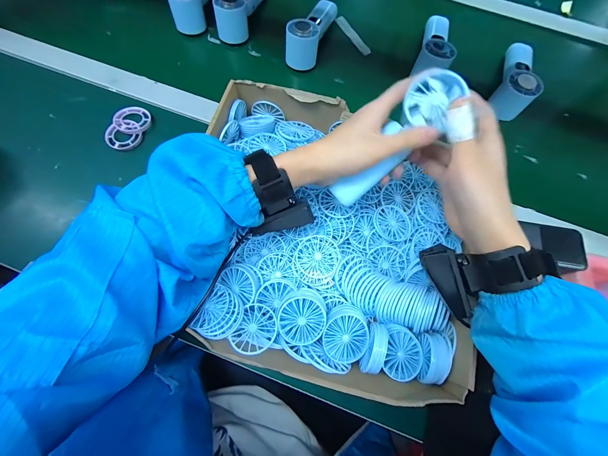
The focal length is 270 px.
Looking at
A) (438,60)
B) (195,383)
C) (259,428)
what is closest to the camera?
(195,383)

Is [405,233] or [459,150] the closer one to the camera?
[459,150]

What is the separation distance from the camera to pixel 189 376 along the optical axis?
0.319 m

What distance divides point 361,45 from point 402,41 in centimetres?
25.8

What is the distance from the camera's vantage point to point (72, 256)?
0.663ft

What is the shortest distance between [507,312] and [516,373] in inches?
1.84

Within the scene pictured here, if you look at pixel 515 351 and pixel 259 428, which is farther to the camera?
pixel 259 428

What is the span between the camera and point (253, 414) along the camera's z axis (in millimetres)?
388

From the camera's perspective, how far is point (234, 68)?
0.510 metres

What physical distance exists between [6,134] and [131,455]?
0.464 meters

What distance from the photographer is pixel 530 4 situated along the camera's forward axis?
1.788 ft

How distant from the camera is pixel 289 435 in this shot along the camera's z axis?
1.215 feet

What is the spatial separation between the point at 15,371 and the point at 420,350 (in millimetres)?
338

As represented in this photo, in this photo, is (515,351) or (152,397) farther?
(152,397)

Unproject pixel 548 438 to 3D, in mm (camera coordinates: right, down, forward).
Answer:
(187, 161, 206)

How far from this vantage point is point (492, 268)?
229 millimetres

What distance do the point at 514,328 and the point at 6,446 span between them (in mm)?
328

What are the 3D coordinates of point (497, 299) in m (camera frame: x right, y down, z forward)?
(0.166, 0.062, 0.231)

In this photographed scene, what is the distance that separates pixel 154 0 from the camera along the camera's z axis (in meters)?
0.586

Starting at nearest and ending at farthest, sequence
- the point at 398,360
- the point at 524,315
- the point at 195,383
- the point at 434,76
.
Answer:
the point at 524,315, the point at 434,76, the point at 398,360, the point at 195,383

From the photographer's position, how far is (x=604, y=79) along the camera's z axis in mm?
567

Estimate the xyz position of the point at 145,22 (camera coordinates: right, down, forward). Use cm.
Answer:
(-36.4, -47.4, 61.9)
